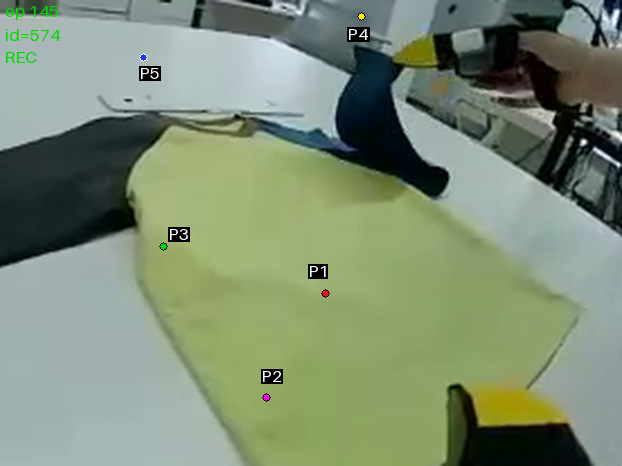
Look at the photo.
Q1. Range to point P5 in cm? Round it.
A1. About 71 centimeters.

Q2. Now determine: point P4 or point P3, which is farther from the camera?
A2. Point P4.

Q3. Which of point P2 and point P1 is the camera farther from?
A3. Point P1.

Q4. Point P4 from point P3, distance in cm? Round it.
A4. About 303 centimeters.

